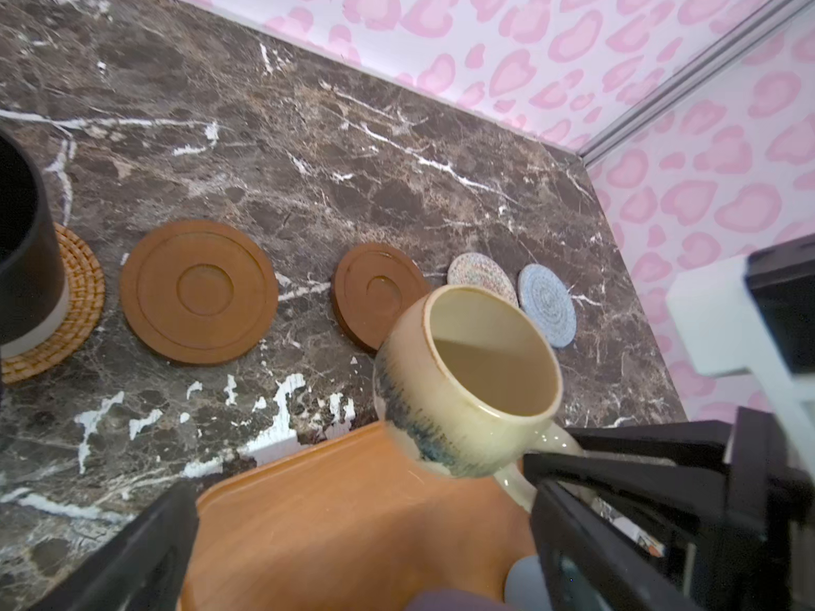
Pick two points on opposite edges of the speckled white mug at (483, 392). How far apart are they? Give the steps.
Physical size: about 10.4 cm
Opposite edges: (418, 462), (540, 332)
Apparent size = sqrt((540 - 418)^2 + (462 - 332)^2) = 178 px
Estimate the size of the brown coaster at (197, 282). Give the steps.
Physical size: about 10.6 cm
Opposite edges: (199, 220), (199, 363)
Apparent size = 363 - 220 = 143 px
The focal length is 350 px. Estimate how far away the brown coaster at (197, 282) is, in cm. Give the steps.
Distance = focal length * physical size / apparent size = 350 * 10.6 / 143 = 25.9 cm
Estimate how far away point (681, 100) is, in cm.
61.4
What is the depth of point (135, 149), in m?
0.289
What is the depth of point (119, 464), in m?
0.215
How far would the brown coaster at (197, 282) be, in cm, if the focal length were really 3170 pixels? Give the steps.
Distance = focal length * physical size / apparent size = 3170 * 10.6 / 143 = 235.0 cm
